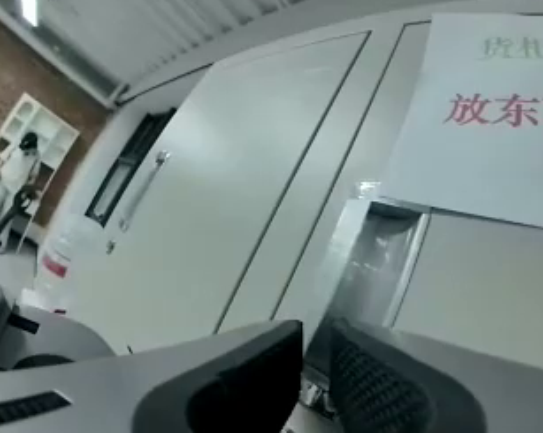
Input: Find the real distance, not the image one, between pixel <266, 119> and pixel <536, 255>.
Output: 20.8 cm
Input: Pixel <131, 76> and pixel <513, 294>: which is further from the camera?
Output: pixel <131, 76>
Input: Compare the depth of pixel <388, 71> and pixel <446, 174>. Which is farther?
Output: pixel <388, 71>
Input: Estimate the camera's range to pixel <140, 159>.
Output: 283.7 cm
